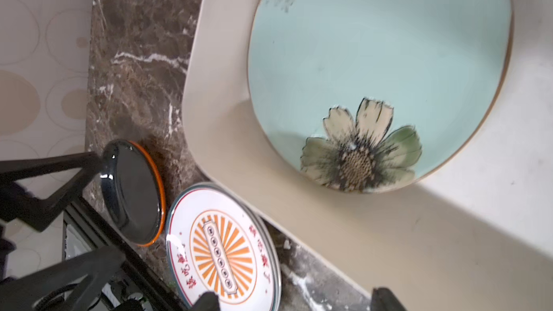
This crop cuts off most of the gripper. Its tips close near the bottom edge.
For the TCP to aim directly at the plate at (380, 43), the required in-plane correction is 2.7 inches to the right and 2.5 inches up.
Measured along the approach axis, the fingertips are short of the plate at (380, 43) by 6.4 inches.
